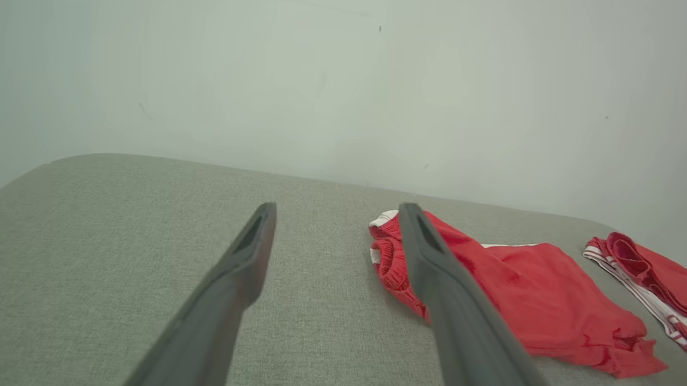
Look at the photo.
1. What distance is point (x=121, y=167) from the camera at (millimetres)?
390 mm
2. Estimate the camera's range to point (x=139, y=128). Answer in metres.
0.549 m
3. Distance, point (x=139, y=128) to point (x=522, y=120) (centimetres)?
75.9 cm
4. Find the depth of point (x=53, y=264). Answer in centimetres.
24.3 cm
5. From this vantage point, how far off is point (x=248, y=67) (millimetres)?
520 mm
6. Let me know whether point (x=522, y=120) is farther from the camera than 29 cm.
yep
